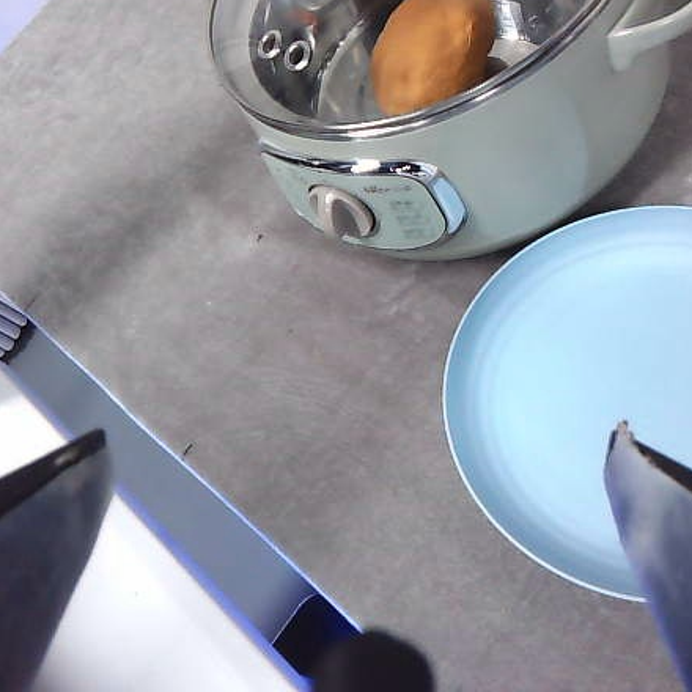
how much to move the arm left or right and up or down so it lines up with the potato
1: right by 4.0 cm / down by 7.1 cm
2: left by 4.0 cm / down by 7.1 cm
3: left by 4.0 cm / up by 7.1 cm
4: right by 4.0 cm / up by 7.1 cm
4: right by 4.0 cm / up by 7.1 cm

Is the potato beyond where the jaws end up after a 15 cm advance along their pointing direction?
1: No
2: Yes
2: Yes

